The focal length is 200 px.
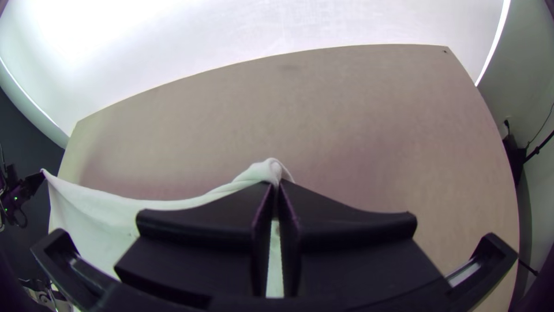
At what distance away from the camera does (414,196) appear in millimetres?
156

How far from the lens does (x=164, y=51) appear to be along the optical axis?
0.34 m

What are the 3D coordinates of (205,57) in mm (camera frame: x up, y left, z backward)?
(148, 141, -359)

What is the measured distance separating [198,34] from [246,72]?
126 millimetres

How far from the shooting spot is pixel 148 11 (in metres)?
0.26

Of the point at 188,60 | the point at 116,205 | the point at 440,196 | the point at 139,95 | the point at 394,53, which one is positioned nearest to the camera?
the point at 440,196

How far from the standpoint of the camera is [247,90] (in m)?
0.29

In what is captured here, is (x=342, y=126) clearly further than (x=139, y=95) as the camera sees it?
No

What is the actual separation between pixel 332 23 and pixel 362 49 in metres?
0.07

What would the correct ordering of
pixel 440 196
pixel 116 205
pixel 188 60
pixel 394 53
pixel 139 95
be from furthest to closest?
pixel 139 95
pixel 188 60
pixel 394 53
pixel 116 205
pixel 440 196

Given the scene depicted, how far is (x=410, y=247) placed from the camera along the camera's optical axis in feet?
0.11

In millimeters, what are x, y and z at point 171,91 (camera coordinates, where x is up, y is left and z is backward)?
(82, 211, -354)

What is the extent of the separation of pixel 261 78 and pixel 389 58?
0.679 feet

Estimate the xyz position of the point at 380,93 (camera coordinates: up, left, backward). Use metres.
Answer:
(0.050, -0.136, -0.229)

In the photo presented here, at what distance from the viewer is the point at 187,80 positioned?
35.3 centimetres

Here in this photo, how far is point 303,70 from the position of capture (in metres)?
0.28

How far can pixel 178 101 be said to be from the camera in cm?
32.6

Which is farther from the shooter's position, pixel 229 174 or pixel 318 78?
pixel 318 78

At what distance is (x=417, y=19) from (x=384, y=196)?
13.07 inches

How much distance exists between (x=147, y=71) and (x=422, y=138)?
1.728ft

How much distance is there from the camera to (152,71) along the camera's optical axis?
0.38 meters

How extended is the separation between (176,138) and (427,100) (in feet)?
1.20

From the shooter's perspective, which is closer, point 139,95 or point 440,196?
point 440,196
